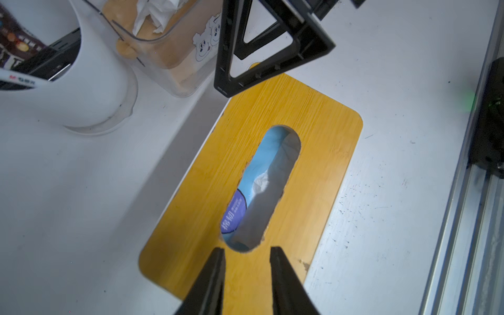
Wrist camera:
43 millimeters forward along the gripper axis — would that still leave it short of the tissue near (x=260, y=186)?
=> Yes.
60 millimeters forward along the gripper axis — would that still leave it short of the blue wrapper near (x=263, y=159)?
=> Yes.
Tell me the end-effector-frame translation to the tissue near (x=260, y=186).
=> Move the gripper 1.2 centimeters to the right, 2.1 centimeters down and 8.5 centimeters forward.
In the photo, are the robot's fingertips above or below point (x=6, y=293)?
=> The robot's fingertips appear above point (x=6, y=293) in the photo.
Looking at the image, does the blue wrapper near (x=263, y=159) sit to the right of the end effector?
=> Yes.
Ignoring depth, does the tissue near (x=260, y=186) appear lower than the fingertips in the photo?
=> No.
